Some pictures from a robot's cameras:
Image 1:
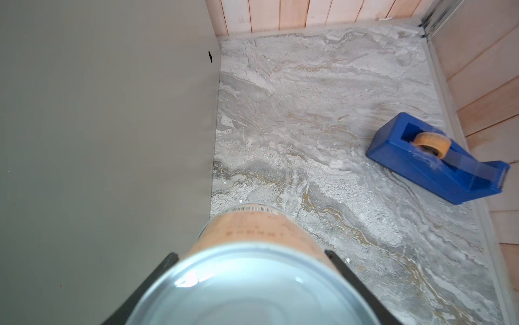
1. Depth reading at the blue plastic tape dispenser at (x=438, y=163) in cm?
25.9 centimeters
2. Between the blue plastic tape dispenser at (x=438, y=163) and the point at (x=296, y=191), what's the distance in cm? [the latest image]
20.4 centimeters
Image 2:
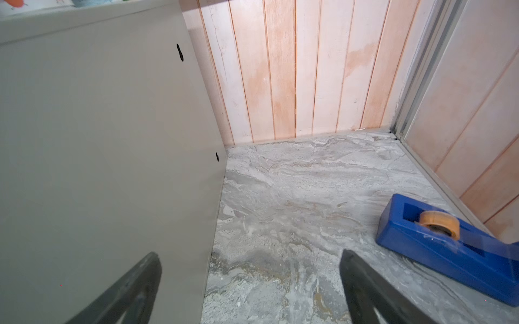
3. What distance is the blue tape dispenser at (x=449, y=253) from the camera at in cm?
23.5 centimeters
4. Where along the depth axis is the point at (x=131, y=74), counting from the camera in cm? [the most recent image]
18.5 centimeters
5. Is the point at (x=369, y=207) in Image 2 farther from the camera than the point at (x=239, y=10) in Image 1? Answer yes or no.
No
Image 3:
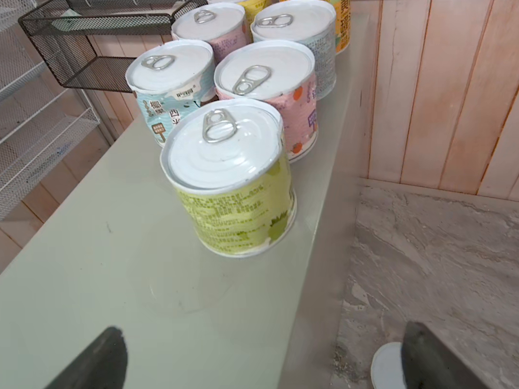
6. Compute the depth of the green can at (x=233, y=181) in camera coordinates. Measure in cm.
16.8 centimeters
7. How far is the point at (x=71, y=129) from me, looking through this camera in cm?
73.8 centimeters
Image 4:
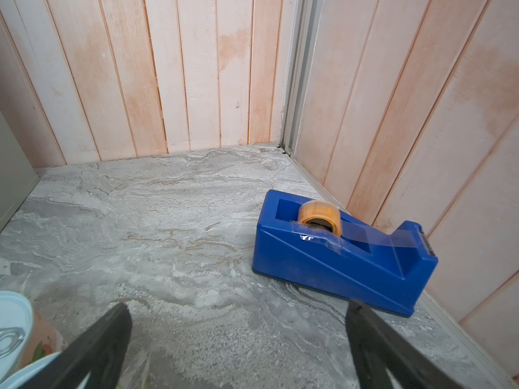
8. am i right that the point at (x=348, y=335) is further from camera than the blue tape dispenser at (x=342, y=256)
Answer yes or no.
No
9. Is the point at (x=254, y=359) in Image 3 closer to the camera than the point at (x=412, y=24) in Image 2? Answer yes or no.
Yes
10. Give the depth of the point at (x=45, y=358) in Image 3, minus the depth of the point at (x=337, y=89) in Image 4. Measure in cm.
-20.6 centimeters
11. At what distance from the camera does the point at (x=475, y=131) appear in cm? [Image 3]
55.1 centimeters
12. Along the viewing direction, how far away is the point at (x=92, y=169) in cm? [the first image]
11.7 centimeters
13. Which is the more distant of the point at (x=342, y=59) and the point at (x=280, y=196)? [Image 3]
The point at (x=342, y=59)
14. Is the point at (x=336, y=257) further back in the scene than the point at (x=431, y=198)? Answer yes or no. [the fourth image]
No
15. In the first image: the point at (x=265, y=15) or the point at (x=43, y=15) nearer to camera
The point at (x=43, y=15)
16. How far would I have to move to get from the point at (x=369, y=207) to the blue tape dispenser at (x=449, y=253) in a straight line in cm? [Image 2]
12.2 centimeters
